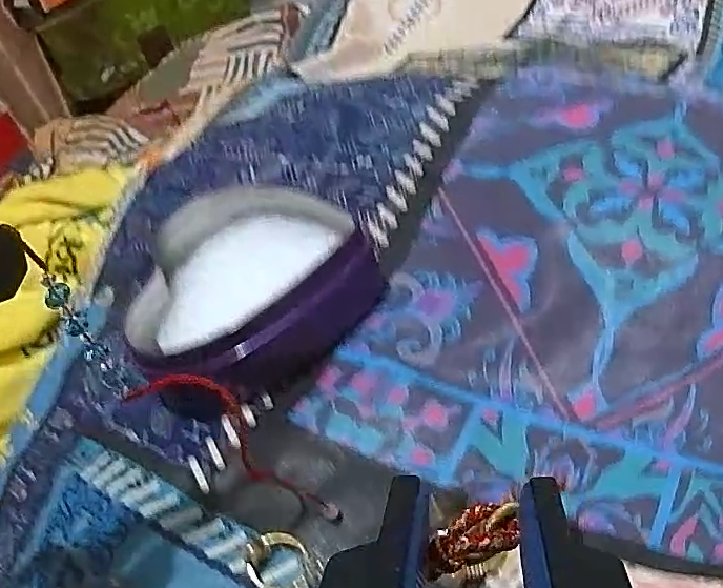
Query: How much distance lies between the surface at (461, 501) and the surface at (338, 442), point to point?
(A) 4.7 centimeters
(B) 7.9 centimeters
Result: (A)
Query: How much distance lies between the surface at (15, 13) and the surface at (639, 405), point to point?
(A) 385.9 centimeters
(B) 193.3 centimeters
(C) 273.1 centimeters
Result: (B)
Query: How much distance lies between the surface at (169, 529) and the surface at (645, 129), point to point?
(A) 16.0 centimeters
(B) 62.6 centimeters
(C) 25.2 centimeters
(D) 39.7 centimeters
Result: (C)
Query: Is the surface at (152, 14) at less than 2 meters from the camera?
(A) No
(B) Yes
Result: (B)
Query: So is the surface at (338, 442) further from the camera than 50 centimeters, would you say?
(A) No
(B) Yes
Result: (A)
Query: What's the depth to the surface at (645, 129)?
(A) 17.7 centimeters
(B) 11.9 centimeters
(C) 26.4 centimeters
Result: (C)
